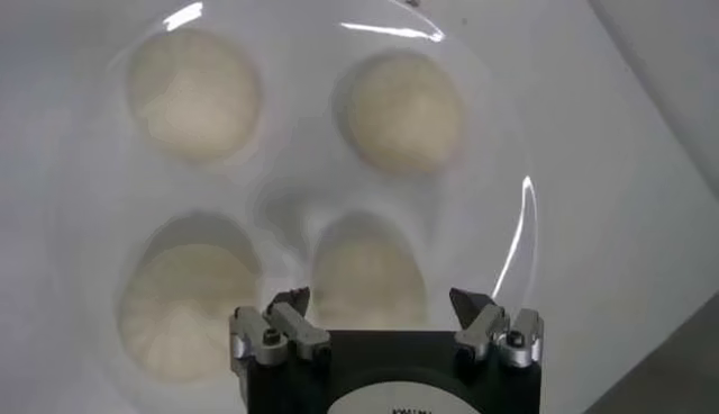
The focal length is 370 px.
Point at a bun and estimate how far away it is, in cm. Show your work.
Pixel: (365, 276)
Edge pixels: (314, 283), (422, 283)
Apparent size = 422 − 314 = 108 px
Physical size ≈ 7.9 cm
Distance = focal length × physical size / apparent size = 370 × 7.9 / 108 = 27.1 cm
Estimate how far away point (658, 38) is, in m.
0.299
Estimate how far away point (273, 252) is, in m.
0.257
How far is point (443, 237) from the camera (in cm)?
27.8
